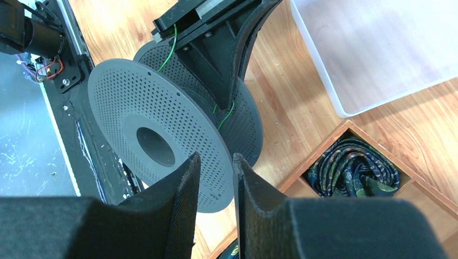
1. Which sideways direction, left or right, would bring the gripper nearer to the perforated flange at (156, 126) as the camera sees it?
Options: right | left
left
2. If a scanner moves across this frame left to right, which of the perforated flange or the black perforated plastic spool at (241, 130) gets scanned earlier?
Options: the black perforated plastic spool | the perforated flange
the perforated flange
